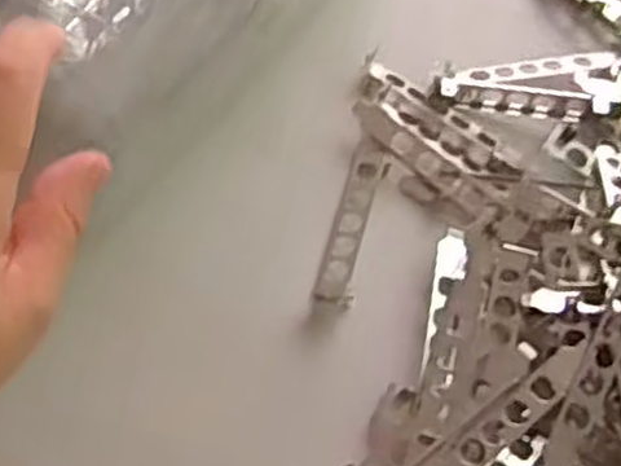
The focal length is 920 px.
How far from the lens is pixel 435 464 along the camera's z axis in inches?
17.35

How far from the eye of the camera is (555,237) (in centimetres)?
51.1

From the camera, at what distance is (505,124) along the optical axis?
0.560 m

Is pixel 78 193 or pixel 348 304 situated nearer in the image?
pixel 78 193

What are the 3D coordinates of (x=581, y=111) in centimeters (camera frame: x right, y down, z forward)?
(16.0, -7.1, 55.2)

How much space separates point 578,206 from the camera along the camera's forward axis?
1.723ft

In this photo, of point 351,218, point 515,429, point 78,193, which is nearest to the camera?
point 78,193

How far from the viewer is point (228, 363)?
0.475 m

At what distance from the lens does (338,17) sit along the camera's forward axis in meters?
0.567

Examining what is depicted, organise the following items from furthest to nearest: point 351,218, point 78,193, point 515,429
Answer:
point 351,218
point 515,429
point 78,193

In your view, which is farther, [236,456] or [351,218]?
[351,218]

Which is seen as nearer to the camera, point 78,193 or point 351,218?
point 78,193

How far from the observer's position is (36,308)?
0.987 feet

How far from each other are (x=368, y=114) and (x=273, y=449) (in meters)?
0.198

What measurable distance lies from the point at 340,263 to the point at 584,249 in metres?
0.133

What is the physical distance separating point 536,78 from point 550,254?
0.120 meters

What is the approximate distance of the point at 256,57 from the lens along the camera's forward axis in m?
0.549

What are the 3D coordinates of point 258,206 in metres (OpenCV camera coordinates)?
(-0.030, -0.015, 0.517)

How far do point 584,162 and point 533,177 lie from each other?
3.4 centimetres

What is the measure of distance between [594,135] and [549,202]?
65 mm

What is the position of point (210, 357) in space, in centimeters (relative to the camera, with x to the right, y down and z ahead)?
(-5.2, 6.5, 47.5)

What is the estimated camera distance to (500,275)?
1.643 ft

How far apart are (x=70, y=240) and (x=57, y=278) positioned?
0.015 m
